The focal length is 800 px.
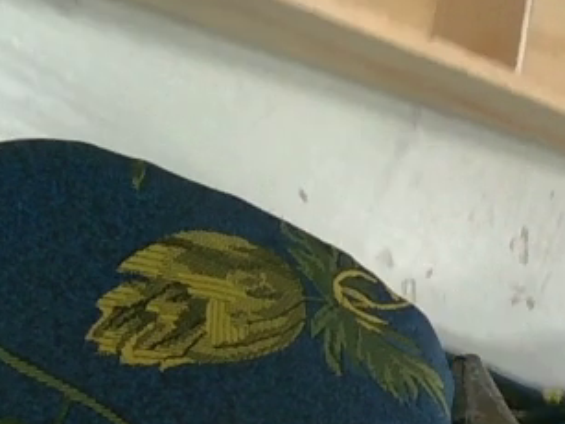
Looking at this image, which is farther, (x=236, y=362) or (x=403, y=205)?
(x=403, y=205)

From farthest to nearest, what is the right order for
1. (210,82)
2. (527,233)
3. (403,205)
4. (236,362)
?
(527,233)
(403,205)
(210,82)
(236,362)

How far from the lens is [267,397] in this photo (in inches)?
3.49

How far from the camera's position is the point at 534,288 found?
0.319 meters

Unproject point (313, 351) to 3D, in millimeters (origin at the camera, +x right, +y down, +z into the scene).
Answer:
(4, 16, 93)

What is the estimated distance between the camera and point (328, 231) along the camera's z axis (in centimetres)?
27.0

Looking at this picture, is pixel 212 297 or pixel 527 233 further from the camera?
pixel 527 233

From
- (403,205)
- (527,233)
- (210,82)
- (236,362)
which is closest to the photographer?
(236,362)

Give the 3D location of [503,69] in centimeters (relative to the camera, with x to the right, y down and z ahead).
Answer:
(6.8, -4.4, 24.0)

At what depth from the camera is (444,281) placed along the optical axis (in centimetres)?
29.5

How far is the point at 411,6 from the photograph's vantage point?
28.0 centimetres

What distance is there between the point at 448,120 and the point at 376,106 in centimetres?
3.3

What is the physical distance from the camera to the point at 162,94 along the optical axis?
243mm

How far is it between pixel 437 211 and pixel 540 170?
0.192 feet

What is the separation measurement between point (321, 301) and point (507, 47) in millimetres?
176

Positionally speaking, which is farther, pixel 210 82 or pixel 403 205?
pixel 403 205

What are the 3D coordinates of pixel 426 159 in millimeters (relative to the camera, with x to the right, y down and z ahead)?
(53, -19, 290)

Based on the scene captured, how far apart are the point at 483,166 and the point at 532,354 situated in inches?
3.27

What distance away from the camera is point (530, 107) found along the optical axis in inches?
10.14

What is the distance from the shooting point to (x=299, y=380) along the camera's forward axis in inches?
3.54

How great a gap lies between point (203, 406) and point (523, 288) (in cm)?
25.1

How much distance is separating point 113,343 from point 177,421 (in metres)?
0.012

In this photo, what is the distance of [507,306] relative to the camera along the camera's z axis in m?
0.311
